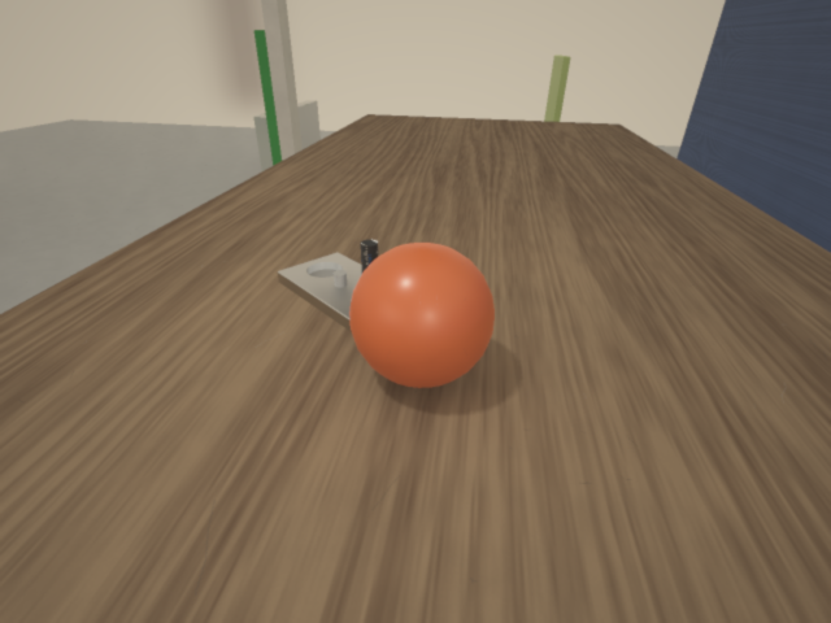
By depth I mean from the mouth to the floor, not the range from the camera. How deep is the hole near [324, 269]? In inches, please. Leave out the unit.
0.2
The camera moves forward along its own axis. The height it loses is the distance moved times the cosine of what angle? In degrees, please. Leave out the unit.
59
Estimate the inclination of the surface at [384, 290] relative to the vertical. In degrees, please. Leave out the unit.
42
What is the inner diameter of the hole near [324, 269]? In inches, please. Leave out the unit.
1.0
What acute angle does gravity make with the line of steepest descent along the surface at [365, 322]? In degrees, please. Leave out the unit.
14
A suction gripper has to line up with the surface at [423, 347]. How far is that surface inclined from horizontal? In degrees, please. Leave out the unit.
81
